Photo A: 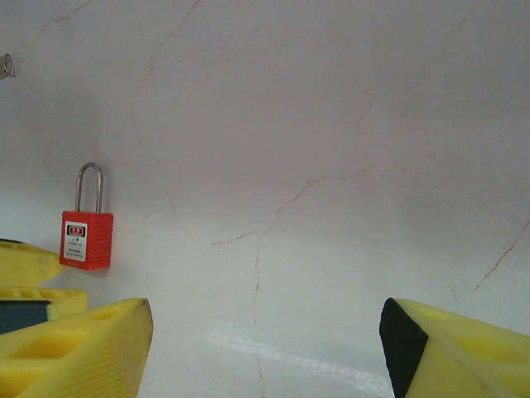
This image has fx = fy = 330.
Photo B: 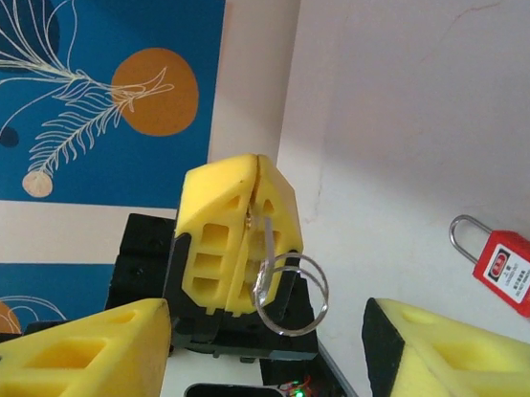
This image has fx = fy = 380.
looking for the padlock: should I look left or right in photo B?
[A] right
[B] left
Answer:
A
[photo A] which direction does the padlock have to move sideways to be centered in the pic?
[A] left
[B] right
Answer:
B
